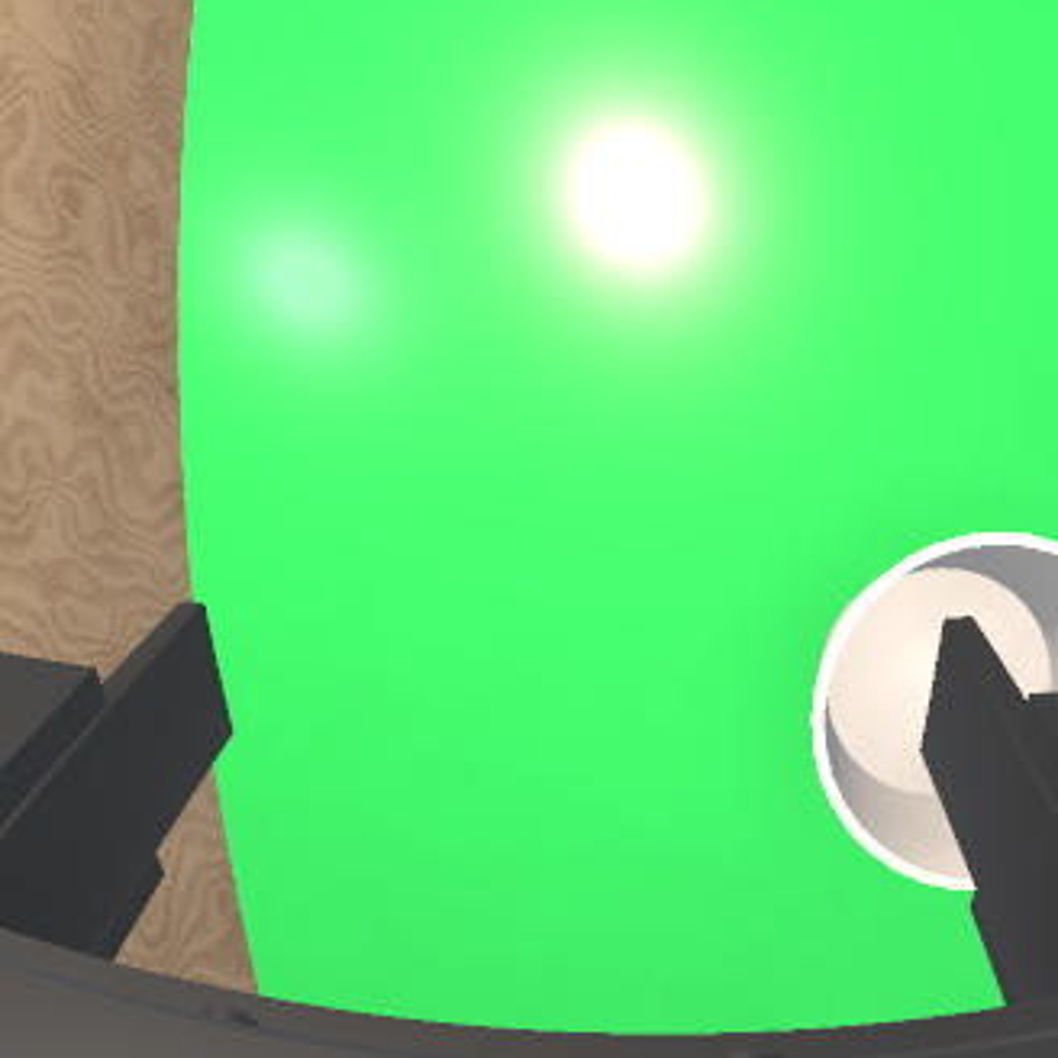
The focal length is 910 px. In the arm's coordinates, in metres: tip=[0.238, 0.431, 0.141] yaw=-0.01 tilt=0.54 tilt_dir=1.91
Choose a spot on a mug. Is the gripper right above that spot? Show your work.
Mug: pixel (901, 669)
Where the gripper would land: (738, 642)
Offset right in the image ≈ 0.059 m
Offset up in the image ≈ -0.010 m
Image right, in the arm's axes = (cos(yaw), sin(yaw)) = (cos(-0.01), sin(-0.01)) = (1.000, -0.010)
Image up, in the arm's axes = (-sin(yaw), cos(yaw)) = (0.010, 1.000)
Move = offset right × image right + offset up × image up = 0.059 × (1.000, -0.010) + (-0.010) × (0.010, 1.000) = (0.059, -0.011) m
Goal = tip + move = (0.238, 0.431) + (0.059, -0.011) = (0.297, 0.420) m
Distance to move = √(0.059² + (-0.011)²) = 0.060 m
Lined up (within 0.02 m)? 0.060 ≥ 0.02, so no
